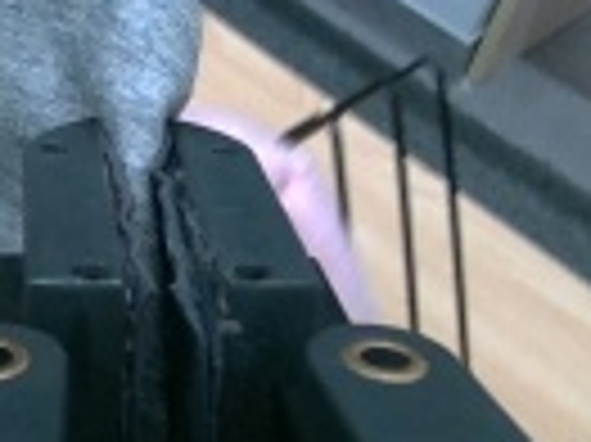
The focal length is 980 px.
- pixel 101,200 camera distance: 0.09 m
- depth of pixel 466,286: 0.55 m
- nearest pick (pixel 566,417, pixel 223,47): Pixel 566,417
